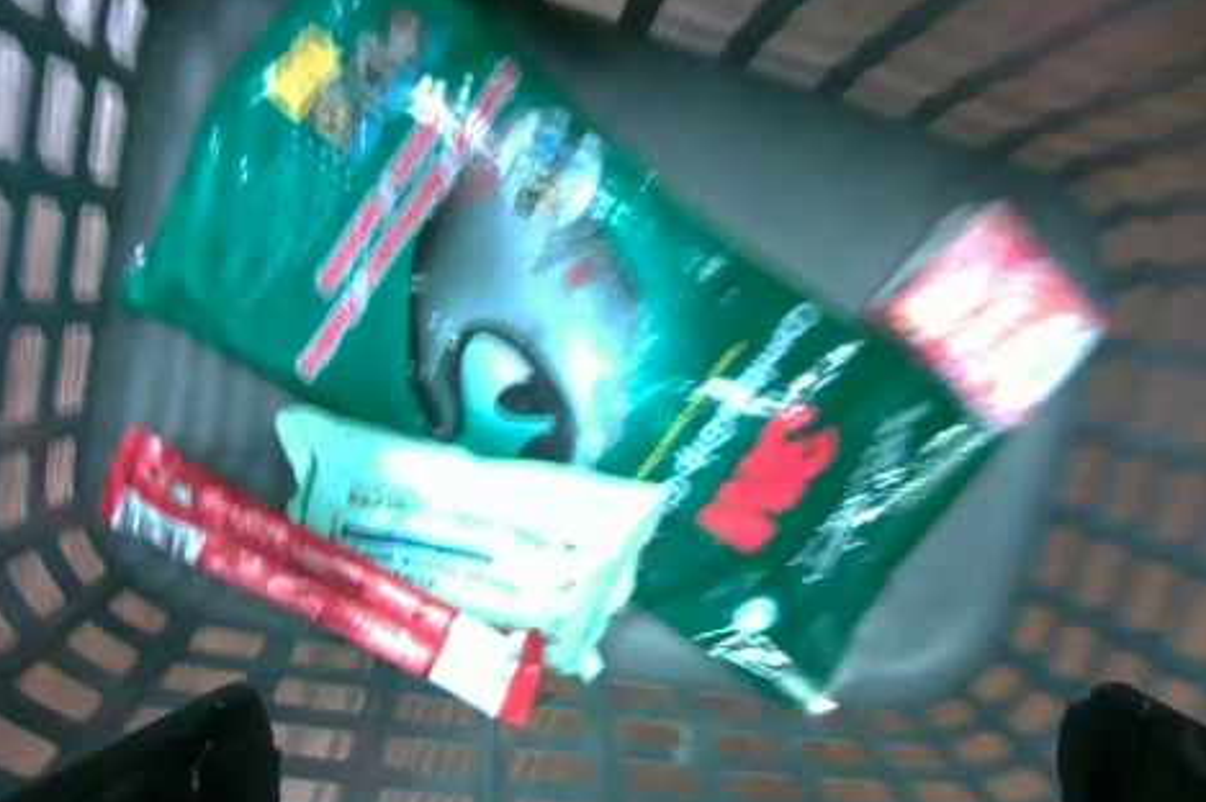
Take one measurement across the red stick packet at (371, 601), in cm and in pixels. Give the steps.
Real span ≈ 15.4 cm
Opposite edges: (111, 471), (538, 685)
Span in the image = √((538 - 111)² + (685 - 471)²) = 478 px
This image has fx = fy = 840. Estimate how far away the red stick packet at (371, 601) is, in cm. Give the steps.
Depth = focal length × real span / span in the image = 840 × 15.4 / 478 = 27.1 cm
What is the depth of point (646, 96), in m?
0.288
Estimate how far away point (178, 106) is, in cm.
25.6
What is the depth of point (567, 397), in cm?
28.3
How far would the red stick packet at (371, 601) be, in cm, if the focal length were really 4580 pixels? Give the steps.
Depth = focal length × real span / span in the image = 4580 × 15.4 / 478 = 147.6 cm
